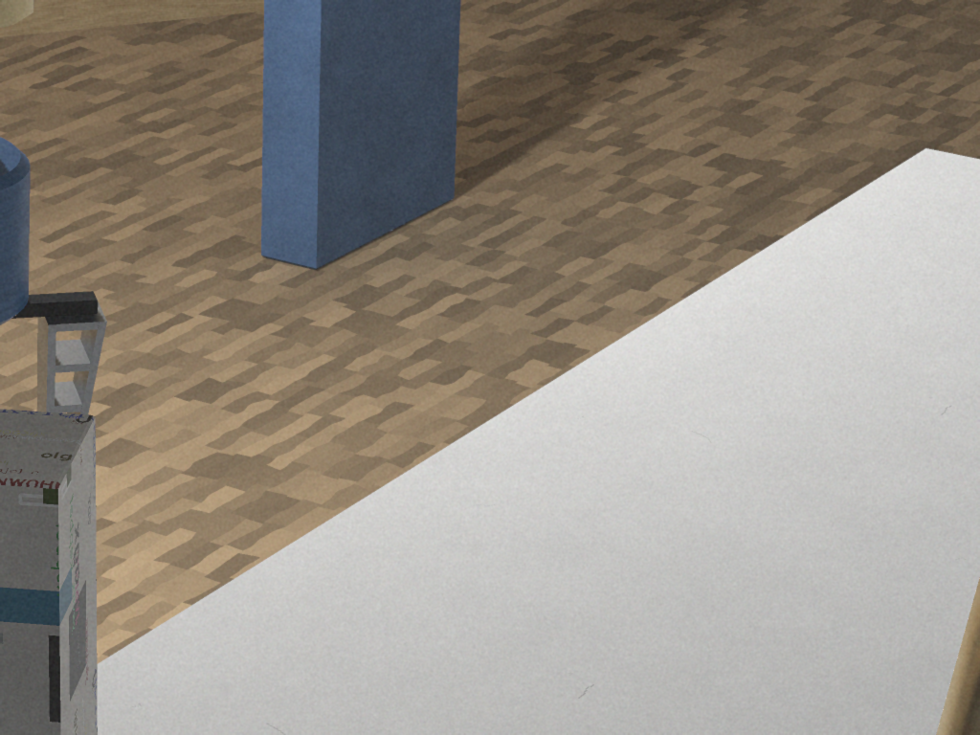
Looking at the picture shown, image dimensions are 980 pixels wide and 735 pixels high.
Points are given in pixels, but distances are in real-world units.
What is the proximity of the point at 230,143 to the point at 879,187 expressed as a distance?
2.142 metres

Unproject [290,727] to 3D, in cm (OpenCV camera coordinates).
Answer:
(-8.5, 15.3, 148.5)

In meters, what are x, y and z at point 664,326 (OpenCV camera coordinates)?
(0.097, -0.023, 1.945)

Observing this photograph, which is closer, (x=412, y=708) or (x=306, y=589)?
(x=412, y=708)

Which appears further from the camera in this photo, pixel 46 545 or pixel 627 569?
pixel 627 569

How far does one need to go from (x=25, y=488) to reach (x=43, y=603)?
3.6 centimetres

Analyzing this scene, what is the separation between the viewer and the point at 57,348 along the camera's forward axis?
1387 mm

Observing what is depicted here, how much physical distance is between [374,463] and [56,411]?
1970 millimetres

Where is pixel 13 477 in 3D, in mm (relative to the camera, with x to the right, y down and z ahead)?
(-135, 31, 995)

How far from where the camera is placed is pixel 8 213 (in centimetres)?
132.4

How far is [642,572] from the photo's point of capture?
164.3 cm

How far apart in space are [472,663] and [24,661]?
554 millimetres

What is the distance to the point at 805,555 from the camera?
5.471 ft

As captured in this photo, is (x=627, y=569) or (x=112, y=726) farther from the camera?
(x=627, y=569)

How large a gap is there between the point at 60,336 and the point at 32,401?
0.179 metres

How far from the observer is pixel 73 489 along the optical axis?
3.322 feet

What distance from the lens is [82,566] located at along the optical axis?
1036mm

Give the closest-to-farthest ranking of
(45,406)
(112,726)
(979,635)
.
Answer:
(979,635)
(45,406)
(112,726)

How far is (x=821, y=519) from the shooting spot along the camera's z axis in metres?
1.708

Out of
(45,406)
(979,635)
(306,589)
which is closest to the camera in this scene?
(979,635)

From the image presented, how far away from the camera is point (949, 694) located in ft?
3.235

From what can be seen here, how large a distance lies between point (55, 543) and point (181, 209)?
3.037 meters

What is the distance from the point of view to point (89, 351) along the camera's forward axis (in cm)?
138.0
